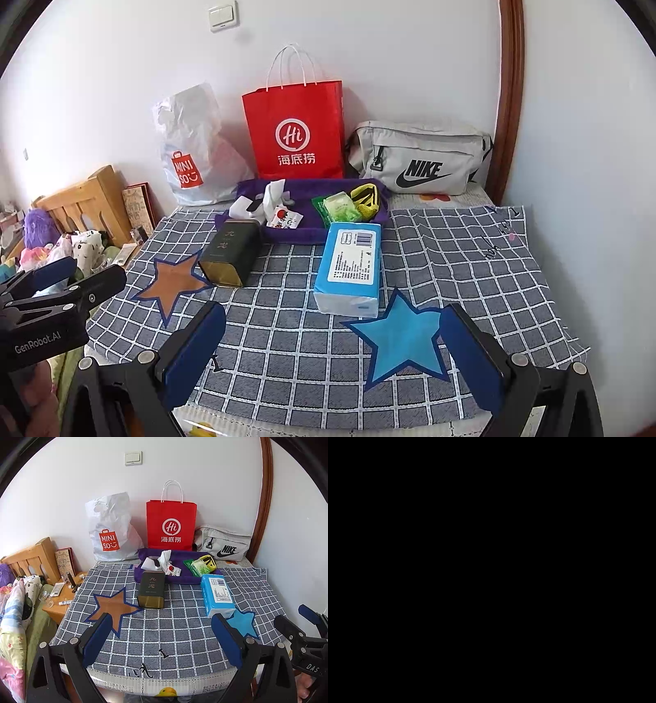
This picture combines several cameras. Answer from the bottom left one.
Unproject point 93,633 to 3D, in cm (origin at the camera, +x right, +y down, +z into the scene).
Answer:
(-5.0, 3.9, 7.6)

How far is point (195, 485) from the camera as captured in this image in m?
0.507

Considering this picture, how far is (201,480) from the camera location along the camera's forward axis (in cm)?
48.5

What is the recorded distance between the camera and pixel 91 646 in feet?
0.220

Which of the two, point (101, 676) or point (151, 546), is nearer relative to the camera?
point (101, 676)

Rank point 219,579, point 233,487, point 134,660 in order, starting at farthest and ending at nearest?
point 233,487, point 219,579, point 134,660

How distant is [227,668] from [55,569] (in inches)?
43.52

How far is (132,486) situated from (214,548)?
540 millimetres

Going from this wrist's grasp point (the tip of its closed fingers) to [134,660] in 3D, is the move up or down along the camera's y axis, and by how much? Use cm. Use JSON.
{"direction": "down", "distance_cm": 17.2}

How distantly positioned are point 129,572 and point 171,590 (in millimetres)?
202

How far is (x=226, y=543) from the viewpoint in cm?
57.9

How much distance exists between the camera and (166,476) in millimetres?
475

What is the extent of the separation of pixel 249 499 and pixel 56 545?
4.432 ft

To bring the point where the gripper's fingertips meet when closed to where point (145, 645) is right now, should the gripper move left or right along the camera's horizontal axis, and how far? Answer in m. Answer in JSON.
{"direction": "left", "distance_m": 0.045}

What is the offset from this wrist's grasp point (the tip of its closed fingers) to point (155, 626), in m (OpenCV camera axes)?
(-0.017, 0.100, 0.216)

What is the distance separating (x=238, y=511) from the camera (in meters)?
0.586

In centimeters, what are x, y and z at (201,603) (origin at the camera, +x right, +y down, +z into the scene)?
(13.9, 8.3, 41.8)

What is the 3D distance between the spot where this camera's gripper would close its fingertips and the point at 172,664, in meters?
0.222

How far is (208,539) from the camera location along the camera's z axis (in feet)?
1.959

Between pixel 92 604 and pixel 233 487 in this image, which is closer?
pixel 92 604

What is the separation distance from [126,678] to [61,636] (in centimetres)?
23.9

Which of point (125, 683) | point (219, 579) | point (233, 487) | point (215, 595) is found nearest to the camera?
point (125, 683)

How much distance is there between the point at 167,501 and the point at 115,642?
627mm

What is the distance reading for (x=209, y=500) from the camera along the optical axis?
0.558 m

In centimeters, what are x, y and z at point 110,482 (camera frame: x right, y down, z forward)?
(-26.5, -50.5, 46.8)

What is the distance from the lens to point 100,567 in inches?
21.37

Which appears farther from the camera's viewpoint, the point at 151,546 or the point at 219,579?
the point at 151,546
